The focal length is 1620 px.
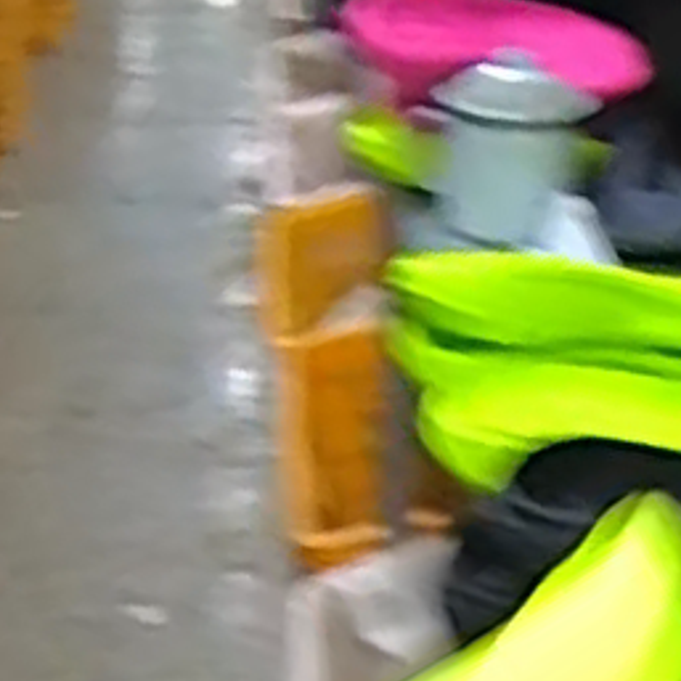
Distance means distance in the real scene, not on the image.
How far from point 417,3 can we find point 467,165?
0.441 ft

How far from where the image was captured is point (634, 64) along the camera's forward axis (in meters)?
1.295

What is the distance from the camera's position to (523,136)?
1157 mm

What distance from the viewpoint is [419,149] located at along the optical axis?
124.7 centimetres

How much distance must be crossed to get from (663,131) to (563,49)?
0.118m

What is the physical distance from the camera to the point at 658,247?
1127 millimetres

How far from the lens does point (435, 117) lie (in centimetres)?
120.0

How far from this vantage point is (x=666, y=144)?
1.286 meters

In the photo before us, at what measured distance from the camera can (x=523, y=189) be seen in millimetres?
1171

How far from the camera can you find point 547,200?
3.826 feet

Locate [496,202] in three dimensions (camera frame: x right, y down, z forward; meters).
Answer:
(0.115, -0.101, 1.185)

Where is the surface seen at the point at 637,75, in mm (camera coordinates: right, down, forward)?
(240, -215, 1288)

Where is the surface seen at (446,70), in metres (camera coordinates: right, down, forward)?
(0.078, -0.200, 1.189)

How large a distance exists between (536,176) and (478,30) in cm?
12.9

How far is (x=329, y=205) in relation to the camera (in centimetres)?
246.1
